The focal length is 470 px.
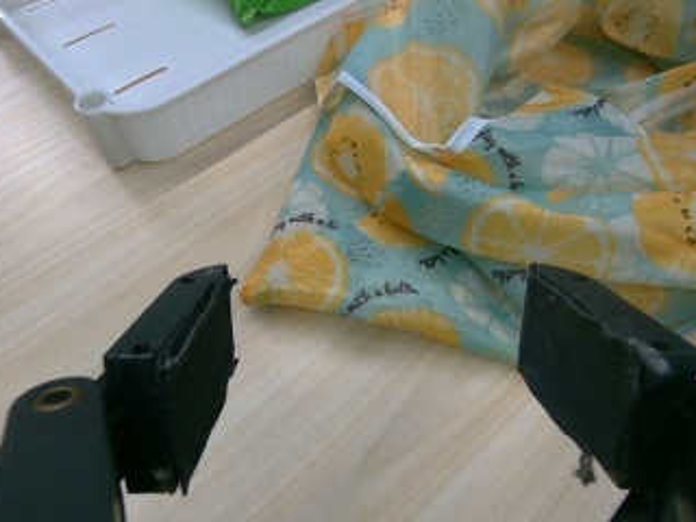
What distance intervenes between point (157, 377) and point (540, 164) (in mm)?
163

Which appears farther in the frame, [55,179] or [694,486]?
[55,179]

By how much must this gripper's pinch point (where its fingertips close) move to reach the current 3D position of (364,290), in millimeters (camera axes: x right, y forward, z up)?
(-2, 68, -4)

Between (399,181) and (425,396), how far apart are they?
0.273ft

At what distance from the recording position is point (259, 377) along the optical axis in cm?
18.1

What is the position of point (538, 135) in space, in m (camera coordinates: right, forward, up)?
(0.075, 0.187, 0.049)

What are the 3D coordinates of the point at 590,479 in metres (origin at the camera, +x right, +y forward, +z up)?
(0.085, 0.165, -0.076)

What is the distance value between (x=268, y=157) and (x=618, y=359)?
205mm

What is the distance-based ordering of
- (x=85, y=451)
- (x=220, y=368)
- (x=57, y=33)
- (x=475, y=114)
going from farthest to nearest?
(x=57, y=33) > (x=475, y=114) > (x=220, y=368) > (x=85, y=451)

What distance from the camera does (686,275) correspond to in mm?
162

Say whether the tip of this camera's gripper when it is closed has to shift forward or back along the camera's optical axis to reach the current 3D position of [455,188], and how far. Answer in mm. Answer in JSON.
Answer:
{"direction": "forward", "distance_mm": 63}

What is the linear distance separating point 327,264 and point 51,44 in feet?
0.799

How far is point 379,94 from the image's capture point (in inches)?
7.84

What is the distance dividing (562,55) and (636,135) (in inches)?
4.70

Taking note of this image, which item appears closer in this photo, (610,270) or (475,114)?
(610,270)

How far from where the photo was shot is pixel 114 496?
0.050 meters

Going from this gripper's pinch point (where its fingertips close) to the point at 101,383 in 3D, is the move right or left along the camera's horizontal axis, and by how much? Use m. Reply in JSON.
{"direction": "left", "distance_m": 0.045}

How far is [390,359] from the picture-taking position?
18.7 cm

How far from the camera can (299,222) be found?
7.91 inches

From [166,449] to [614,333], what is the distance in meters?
0.069

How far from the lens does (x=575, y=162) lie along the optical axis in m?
0.183

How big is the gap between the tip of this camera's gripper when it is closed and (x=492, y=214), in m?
0.078

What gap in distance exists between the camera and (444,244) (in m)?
0.186

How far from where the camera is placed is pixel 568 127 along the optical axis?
0.623ft

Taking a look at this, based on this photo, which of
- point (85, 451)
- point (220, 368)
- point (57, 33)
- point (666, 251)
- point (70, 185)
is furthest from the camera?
point (57, 33)

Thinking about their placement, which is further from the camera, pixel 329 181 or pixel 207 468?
pixel 329 181

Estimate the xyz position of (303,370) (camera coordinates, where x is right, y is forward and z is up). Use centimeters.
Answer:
(-1.7, 18.3, -4.3)
